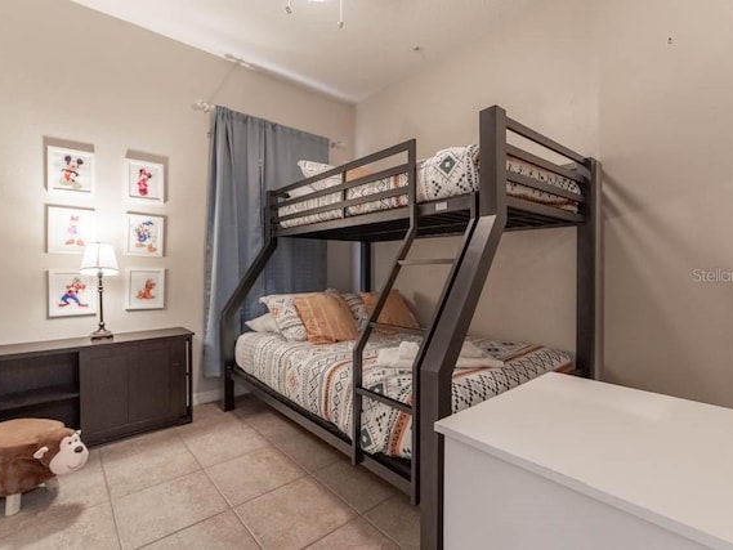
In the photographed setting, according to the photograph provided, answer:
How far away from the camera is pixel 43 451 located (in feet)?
5.17

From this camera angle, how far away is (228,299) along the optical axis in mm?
2938

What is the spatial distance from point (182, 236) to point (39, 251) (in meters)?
0.87

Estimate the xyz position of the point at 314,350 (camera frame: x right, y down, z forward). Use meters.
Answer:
(-0.33, 0.48, 2.22)

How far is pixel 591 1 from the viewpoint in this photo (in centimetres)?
216

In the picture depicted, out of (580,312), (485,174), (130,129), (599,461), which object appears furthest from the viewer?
(130,129)

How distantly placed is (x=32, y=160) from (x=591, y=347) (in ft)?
12.1

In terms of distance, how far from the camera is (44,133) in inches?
88.5

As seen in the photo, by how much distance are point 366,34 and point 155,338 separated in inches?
107

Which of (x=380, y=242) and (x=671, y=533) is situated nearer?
(x=671, y=533)

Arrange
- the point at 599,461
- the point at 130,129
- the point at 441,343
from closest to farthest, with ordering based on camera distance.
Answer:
the point at 599,461 < the point at 441,343 < the point at 130,129

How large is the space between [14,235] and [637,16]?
12.9ft

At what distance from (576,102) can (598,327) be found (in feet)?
4.64

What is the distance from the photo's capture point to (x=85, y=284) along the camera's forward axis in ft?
7.85

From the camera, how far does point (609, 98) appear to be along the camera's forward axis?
212 centimetres

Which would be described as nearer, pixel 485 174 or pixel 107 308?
pixel 485 174

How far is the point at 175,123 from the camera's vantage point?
2759mm

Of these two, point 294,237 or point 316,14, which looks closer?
point 316,14

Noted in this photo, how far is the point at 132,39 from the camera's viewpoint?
8.43 feet

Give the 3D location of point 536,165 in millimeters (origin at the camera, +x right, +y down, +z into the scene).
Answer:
(828, -535, 1744)

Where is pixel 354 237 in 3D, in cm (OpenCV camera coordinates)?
(-11, -35, 329)

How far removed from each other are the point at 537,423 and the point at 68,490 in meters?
2.21

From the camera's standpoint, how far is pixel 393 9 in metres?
2.45
